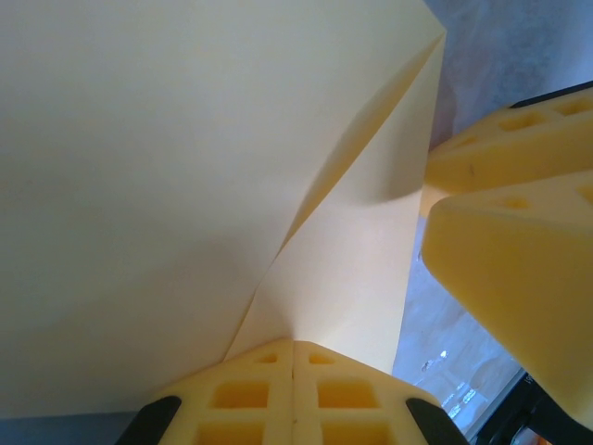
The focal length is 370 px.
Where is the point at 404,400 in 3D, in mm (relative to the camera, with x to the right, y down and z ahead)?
(20, 30, 62)

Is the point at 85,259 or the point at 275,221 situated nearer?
the point at 85,259

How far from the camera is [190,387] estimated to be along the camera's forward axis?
0.067 meters

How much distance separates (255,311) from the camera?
0.081 meters

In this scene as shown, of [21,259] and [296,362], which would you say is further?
[296,362]

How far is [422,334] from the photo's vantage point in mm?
148

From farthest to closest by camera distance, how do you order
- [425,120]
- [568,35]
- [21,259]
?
[568,35] > [425,120] > [21,259]

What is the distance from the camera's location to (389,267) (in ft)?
0.359

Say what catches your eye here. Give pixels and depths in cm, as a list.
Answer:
- paper (347, 273): 9.8 cm

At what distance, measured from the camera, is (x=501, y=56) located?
107mm

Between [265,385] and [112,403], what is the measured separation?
2.9cm

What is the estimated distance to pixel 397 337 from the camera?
13.3cm

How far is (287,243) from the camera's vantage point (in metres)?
0.080

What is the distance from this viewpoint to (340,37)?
0.224 feet

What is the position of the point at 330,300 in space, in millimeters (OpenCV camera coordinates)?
(11, 20, 97)

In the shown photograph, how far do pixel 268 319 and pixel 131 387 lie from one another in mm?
31

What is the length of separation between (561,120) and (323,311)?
2.75 inches

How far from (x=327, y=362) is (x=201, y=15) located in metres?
0.069
